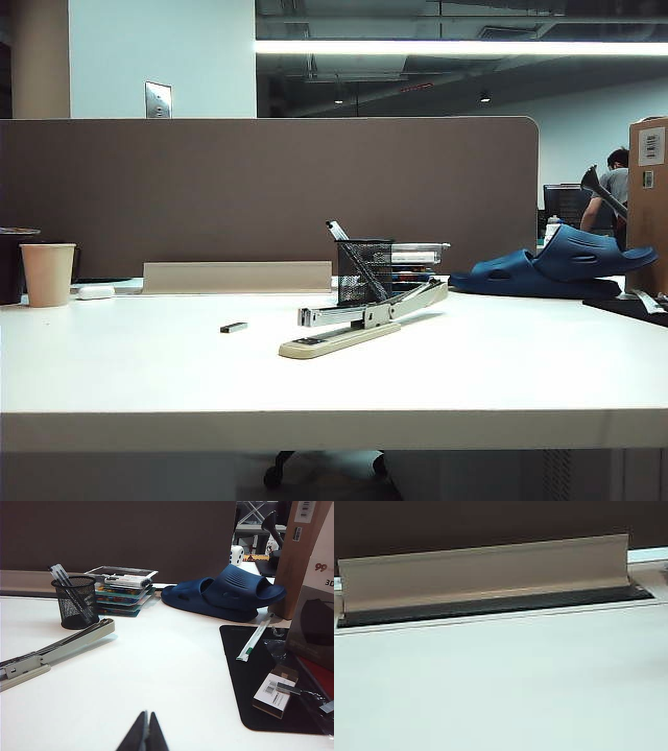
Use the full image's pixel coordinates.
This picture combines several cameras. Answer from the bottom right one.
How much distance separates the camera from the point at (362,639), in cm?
61.9cm.
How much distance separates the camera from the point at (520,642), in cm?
59.6cm.
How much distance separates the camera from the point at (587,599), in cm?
70.0cm.
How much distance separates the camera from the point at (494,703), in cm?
48.4cm.
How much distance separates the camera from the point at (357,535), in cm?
73.5cm.
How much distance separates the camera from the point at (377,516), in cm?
72.9cm.
